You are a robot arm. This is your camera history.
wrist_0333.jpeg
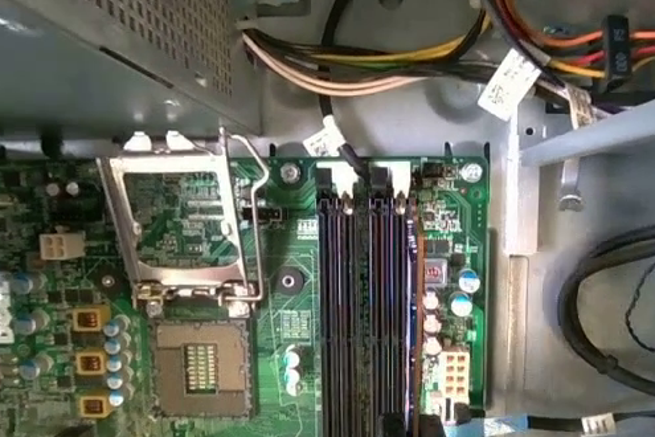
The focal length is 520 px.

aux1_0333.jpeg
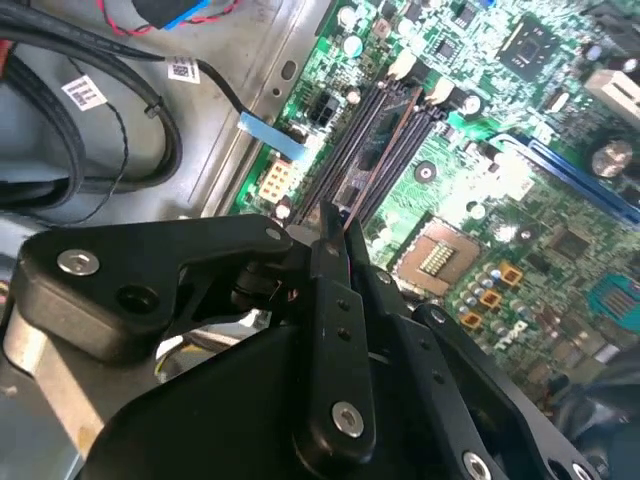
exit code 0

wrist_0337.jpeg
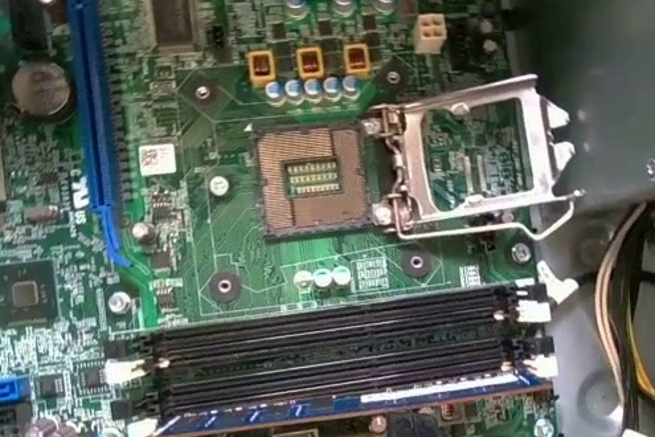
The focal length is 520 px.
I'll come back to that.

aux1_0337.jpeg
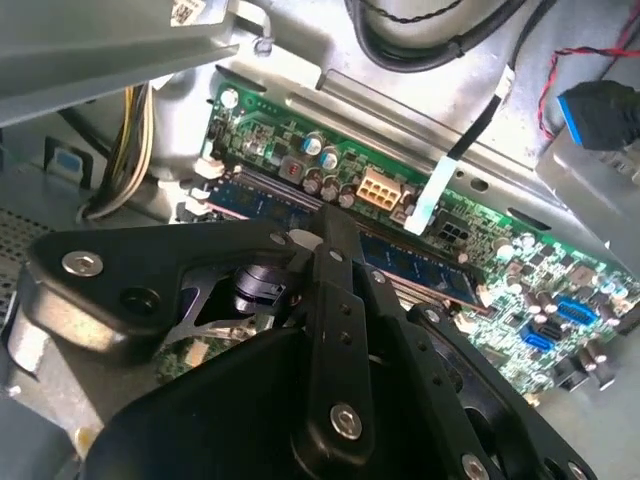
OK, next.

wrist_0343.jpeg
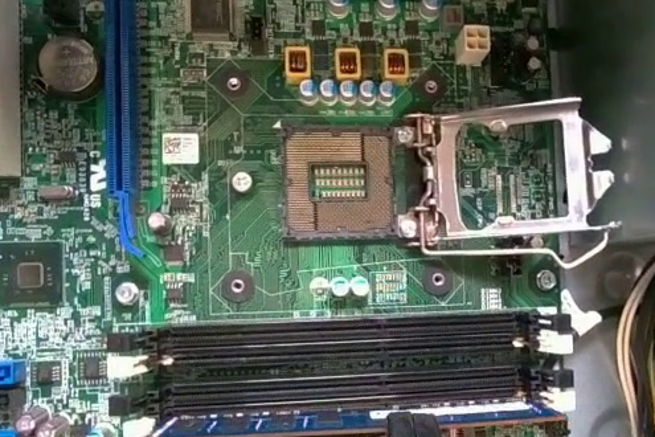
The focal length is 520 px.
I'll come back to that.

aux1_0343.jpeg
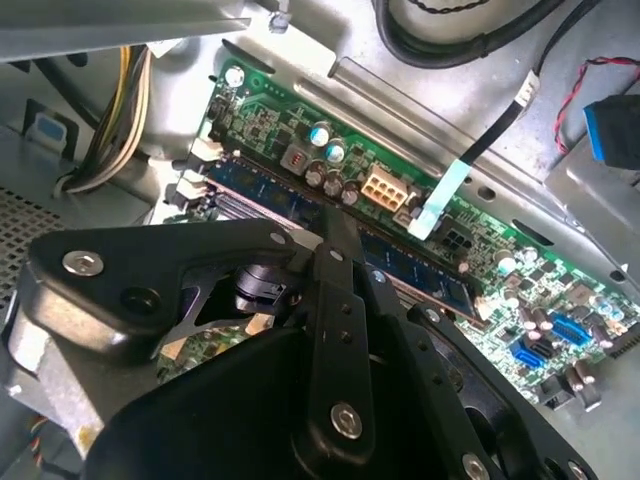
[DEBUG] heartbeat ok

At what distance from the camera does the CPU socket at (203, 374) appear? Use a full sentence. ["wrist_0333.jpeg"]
The camera sees the CPU socket at (203, 374) at a depth of 0.218 metres.
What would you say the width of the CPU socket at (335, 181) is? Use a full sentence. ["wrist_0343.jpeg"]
The physical width of the CPU socket at (335, 181) comes out to 0.040 metres.
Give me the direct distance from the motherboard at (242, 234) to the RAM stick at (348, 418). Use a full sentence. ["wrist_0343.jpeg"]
Measured point to point, the motherboard at (242, 234) and the RAM stick at (348, 418) are 0.076 metres apart.
